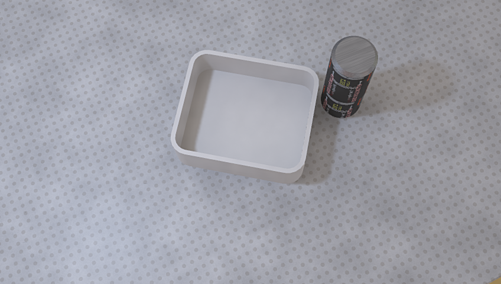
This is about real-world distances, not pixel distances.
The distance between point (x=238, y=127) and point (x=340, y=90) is 15.0 centimeters.
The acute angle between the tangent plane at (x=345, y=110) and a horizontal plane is 90°.
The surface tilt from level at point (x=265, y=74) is 90°.
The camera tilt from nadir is 19°.
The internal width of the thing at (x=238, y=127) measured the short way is 13.2 centimeters.
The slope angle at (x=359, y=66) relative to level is 0°.
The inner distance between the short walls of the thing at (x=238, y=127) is 15.7 centimeters.
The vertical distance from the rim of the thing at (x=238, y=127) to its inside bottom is 4.6 centimeters.
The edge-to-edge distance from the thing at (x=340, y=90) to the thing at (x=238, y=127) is 0.7 centimeters.
